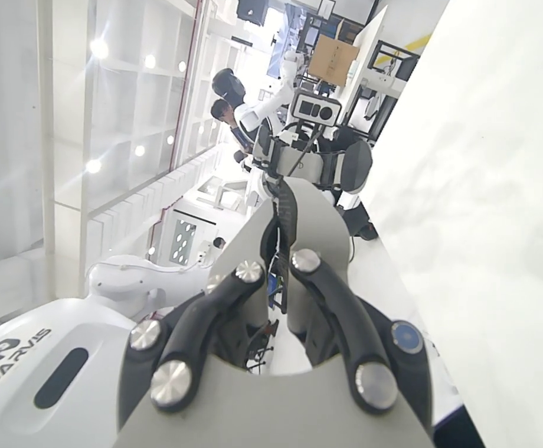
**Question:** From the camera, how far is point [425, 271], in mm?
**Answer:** 312 mm.

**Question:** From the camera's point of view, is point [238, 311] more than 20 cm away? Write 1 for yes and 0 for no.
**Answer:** 0

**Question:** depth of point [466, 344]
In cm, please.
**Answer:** 23.3 cm.

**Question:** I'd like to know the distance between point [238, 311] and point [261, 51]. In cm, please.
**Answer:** 555.8 cm.

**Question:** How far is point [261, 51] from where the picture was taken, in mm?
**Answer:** 4613 mm.

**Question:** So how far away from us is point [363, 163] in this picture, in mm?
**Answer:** 280 mm.

